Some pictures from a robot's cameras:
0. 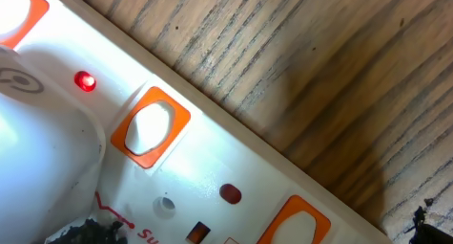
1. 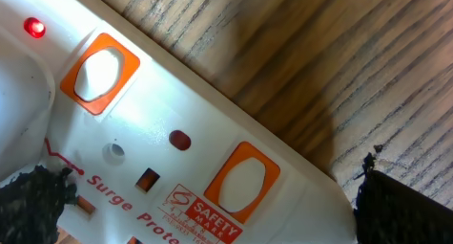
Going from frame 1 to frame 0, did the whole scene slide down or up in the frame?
Down.

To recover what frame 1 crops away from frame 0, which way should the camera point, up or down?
Up.

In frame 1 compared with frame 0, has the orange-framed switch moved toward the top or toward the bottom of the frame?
Toward the top.

